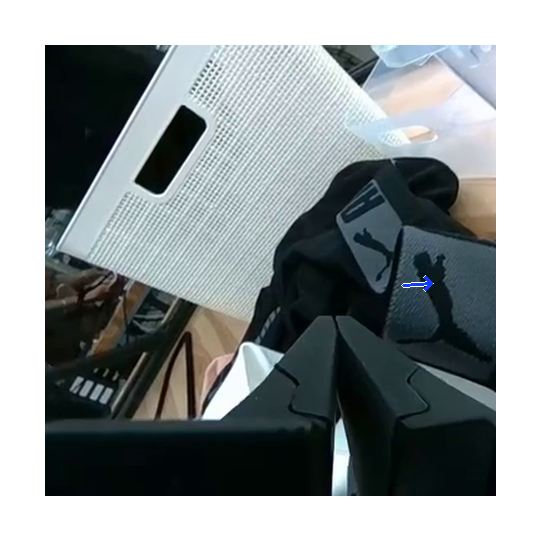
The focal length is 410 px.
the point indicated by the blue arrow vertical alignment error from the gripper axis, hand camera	0.6 inches up
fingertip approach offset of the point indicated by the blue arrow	0.2 inches
